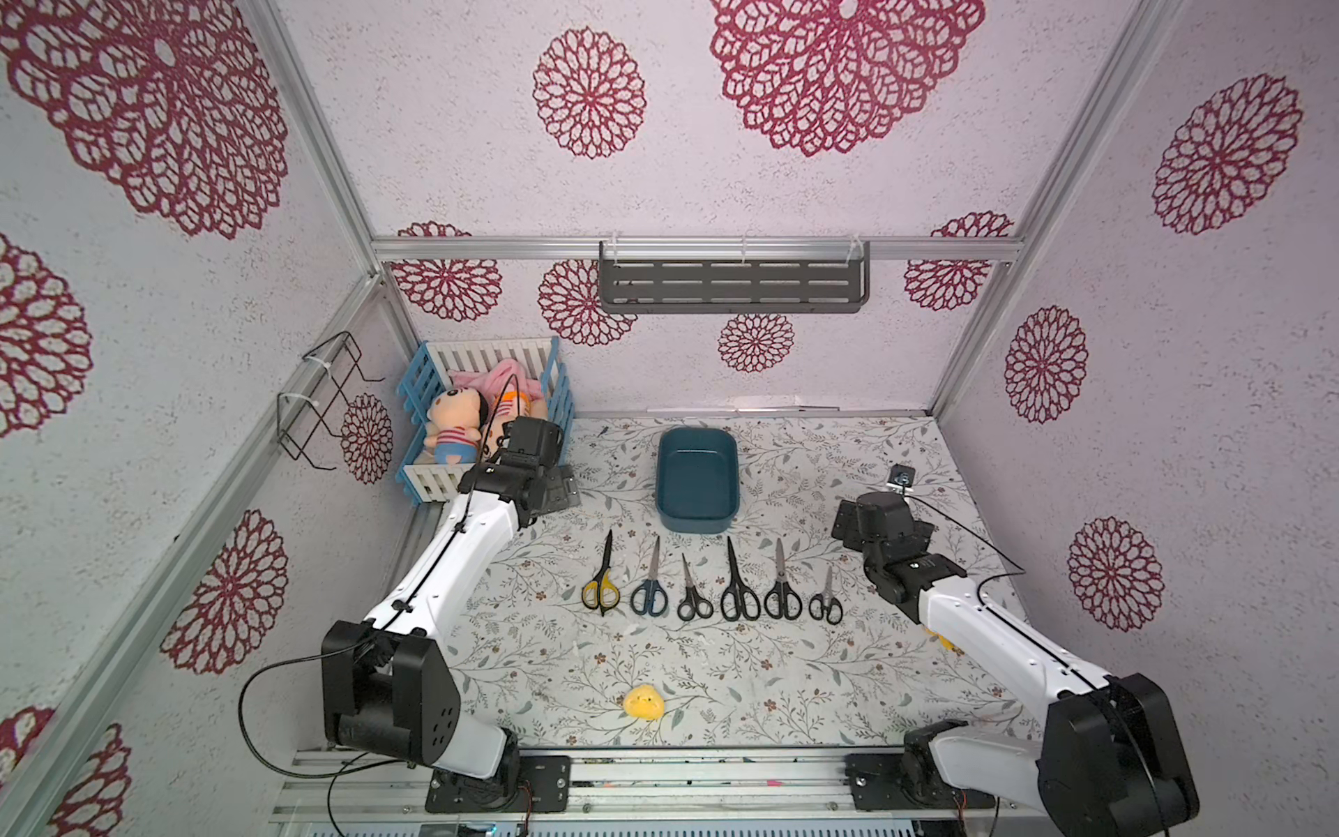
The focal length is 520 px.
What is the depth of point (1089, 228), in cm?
82.1
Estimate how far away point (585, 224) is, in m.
0.946
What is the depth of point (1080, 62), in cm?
76.5
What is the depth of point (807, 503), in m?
1.084
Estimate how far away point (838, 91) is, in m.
0.790
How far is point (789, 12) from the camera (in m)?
0.718
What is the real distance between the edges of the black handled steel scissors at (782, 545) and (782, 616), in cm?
13.8
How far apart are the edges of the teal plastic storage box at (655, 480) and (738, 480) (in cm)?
17.6
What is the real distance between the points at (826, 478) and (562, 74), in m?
0.866
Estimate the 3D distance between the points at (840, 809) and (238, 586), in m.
0.876
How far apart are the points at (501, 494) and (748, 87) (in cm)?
71.0
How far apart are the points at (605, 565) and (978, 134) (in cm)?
96.6
